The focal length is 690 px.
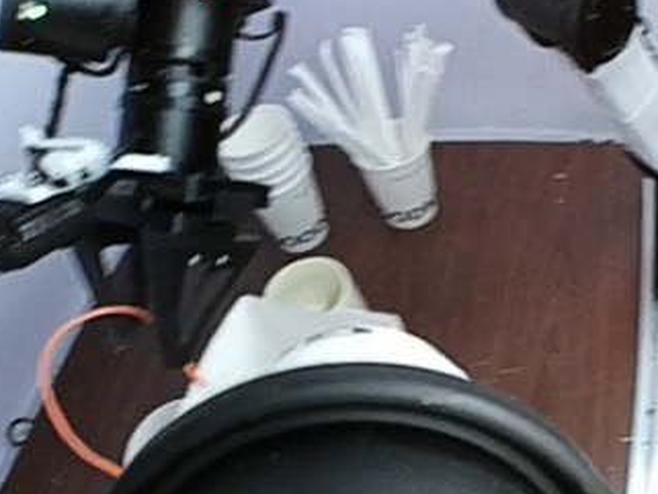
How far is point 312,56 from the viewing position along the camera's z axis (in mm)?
970

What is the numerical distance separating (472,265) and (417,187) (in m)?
0.108

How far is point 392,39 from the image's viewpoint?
0.908m

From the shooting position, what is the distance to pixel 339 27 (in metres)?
0.918

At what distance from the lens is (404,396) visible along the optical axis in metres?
0.086

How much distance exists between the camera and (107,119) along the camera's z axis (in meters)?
1.002

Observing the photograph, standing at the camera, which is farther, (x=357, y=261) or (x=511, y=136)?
(x=511, y=136)

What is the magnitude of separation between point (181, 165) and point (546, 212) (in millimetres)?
557

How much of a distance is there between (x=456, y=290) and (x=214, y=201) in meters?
0.468

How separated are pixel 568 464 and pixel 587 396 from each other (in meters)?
0.577

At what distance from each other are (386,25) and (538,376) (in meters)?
0.506

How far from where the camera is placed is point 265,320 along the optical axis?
44.6 centimetres

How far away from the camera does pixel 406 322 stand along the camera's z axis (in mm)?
739

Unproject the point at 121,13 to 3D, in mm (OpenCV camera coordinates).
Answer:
(-98, -113, 308)

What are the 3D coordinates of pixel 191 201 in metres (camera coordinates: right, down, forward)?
(-0.065, -0.022, 0.323)

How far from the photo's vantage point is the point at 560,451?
0.087m

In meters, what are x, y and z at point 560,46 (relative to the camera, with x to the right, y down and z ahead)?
(0.154, -0.138, 0.437)

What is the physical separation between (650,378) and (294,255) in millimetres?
452

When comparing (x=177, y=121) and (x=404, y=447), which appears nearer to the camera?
(x=404, y=447)

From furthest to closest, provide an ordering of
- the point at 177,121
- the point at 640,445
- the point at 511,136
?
the point at 511,136 → the point at 640,445 → the point at 177,121

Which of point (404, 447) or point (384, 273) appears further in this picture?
point (384, 273)

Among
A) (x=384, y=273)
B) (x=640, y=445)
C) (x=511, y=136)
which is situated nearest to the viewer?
(x=640, y=445)

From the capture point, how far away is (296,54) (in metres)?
0.975
